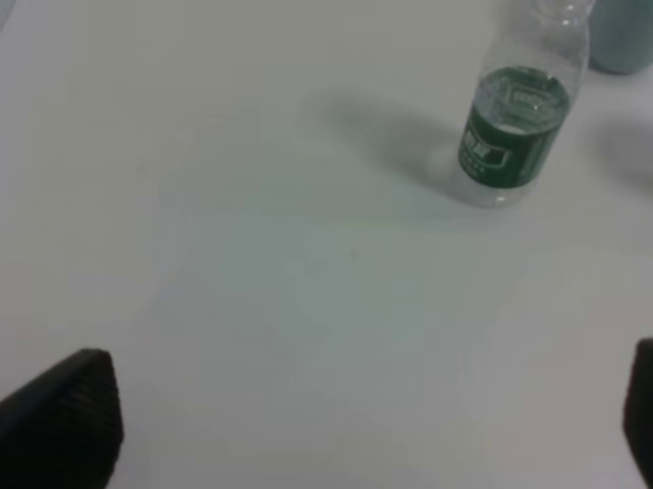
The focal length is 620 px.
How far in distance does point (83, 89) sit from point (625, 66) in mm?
426

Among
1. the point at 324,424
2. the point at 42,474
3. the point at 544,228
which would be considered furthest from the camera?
the point at 544,228

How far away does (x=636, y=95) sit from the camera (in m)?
0.504

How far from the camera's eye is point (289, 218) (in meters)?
0.411

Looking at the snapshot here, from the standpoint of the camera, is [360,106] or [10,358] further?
[360,106]

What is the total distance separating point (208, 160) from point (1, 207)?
0.136m

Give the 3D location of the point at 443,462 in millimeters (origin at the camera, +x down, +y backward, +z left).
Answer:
(109, -318, -57)

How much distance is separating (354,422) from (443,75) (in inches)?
11.94

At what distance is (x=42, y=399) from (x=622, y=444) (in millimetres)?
315

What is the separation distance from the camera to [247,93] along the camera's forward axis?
0.485m

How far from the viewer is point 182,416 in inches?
12.80

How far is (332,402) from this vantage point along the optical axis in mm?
334

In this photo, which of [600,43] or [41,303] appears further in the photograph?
[600,43]

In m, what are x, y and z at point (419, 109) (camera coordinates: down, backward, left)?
(-0.108, -0.479, -0.068)

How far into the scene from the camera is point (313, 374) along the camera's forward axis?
1.129 feet

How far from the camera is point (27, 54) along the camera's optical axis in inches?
19.87

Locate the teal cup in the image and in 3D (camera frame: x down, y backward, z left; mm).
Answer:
(622, 35), at (-163, -476, -222)

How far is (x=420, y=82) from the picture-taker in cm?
50.0
